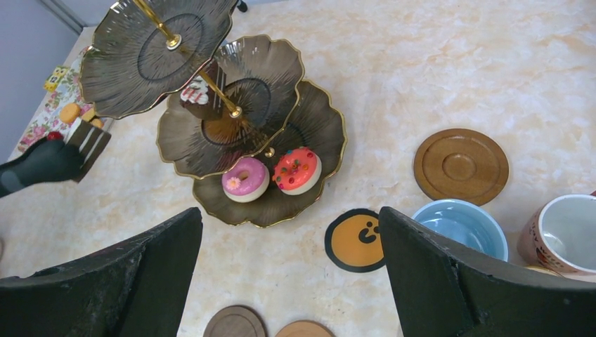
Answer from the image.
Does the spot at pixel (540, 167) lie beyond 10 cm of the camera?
yes
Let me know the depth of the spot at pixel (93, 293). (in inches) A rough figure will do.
The camera is 3 in from the spot at pixel (93, 293).
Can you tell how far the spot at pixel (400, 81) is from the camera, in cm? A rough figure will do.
I'd say 47 cm.
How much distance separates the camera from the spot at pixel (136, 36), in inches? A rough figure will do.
The camera is 12 in from the spot at pixel (136, 36).
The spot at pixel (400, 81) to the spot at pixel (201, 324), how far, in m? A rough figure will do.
Straight line: 0.46 m.
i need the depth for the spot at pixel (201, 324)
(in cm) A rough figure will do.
It's 40 cm away.
